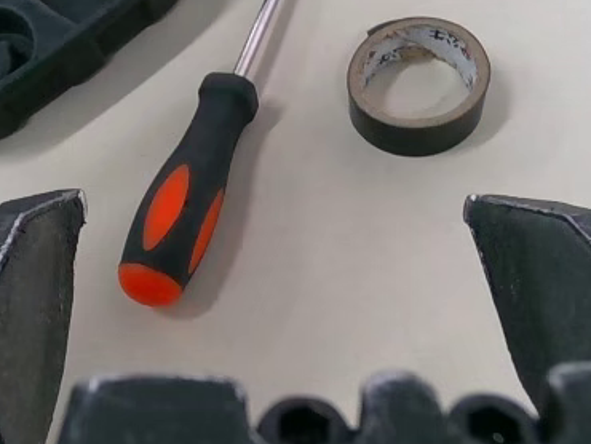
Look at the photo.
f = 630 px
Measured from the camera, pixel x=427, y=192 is 219 mm away.
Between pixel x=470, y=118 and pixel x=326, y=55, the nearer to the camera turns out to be pixel x=470, y=118.
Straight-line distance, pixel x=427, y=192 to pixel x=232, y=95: 77 mm.
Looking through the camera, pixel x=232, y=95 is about 228 mm away.
